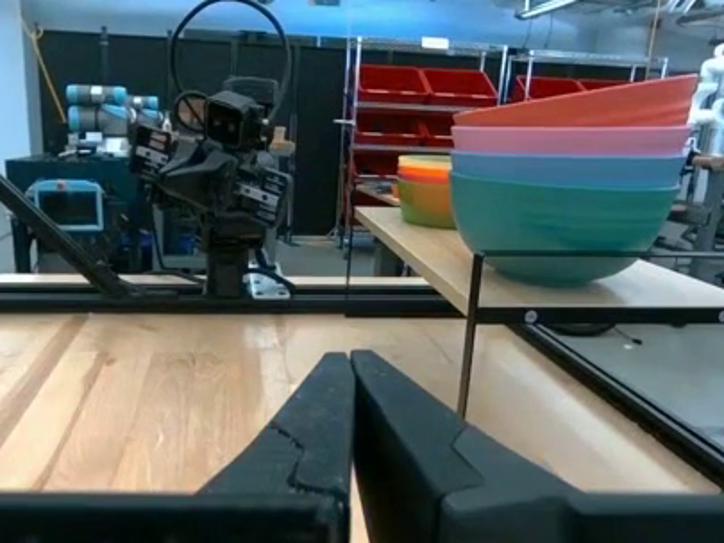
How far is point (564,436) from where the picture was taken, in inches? 20.3 inches.
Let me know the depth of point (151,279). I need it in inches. 32.7 inches.
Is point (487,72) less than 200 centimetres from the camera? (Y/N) N.
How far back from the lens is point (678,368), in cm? 298.9 centimetres.
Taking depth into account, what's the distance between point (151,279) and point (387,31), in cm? 459.9 centimetres.
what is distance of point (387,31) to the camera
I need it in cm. 493.1 centimetres.
